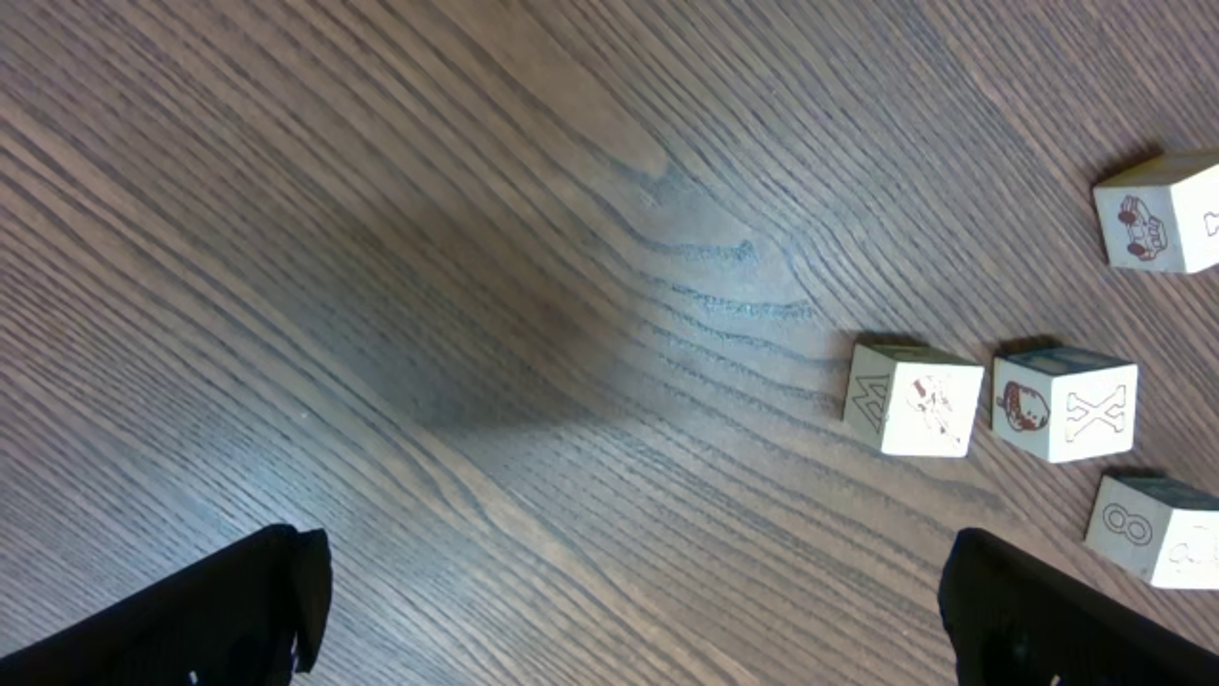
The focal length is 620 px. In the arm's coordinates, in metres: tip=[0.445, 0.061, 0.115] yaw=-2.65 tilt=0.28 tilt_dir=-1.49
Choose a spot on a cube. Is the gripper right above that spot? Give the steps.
Cube: pixel (913, 401)
Where the gripper would land: (569, 372)
Offset right in the picture: about 0.107 m
Offset up in the picture: about -0.003 m
Picture right, in the arm's axes = (cos(yaw), sin(yaw)) = (cos(-2.65), sin(-2.65)) = (-0.882, -0.472)
Picture up, in the arm's axes = (-sin(yaw), cos(yaw)) = (0.472, -0.882)
Move = offset right * picture right + offset up * picture up = 0.107 * (-0.882, -0.472) + (-0.003) * (0.472, -0.882) = (-0.096, -0.048) m
Goal = tip + move = (0.445, 0.061) + (-0.096, -0.048) = (0.349, 0.013) m
Distance to move = sqrt((-0.096)^2 + (-0.048)^2) = 0.107 m
Lined up (within 0.02 m)? 0.107 >= 0.02, so no
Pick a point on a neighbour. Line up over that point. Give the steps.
Neighbour: pixel (1067, 403)
Where the gripper would land: (569, 372)
Offset right in the picture: about 0.162 m
Offset up in the picture: about -0.005 m
Picture right, in the arm's axes = (cos(yaw), sin(yaw)) = (cos(-2.65), sin(-2.65)) = (-0.882, -0.472)
Picture up, in the arm's axes = (-sin(yaw), cos(yaw)) = (0.472, -0.882)
Move = offset right * picture right + offset up * picture up = 0.162 * (-0.882, -0.472) + (-0.005) * (0.472, -0.882) = (-0.145, -0.072) m
Goal = tip + move = (0.445, 0.061) + (-0.145, -0.072) = (0.300, -0.011) m
Distance to move = sqrt((-0.145)^2 + (-0.072)^2) = 0.162 m
Lined up already (within 0.02 m)? 0.162 >= 0.02, so no
